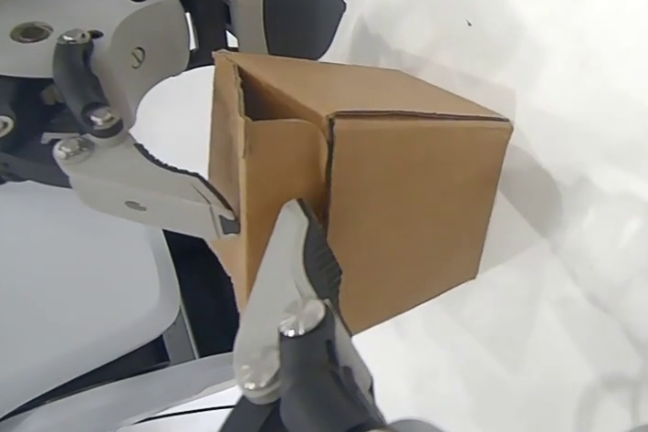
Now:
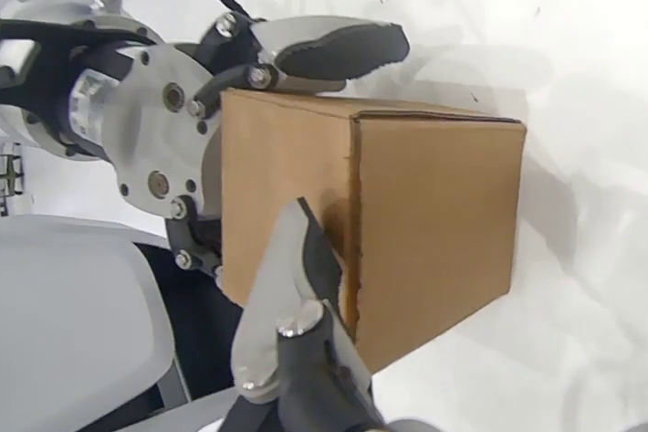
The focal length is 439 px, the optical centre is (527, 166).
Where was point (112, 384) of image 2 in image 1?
[117, 331]
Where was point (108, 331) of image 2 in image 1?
[115, 279]
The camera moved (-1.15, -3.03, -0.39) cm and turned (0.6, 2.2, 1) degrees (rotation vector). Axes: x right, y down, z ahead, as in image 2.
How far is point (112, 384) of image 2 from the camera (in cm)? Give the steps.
In image 1: (117, 331)
Lens distortion: too large to triangulate
Depth: about 31.3 cm
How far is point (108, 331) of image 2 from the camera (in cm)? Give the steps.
In image 1: (115, 279)
Lens distortion: too large to triangulate
Depth: about 32.3 cm
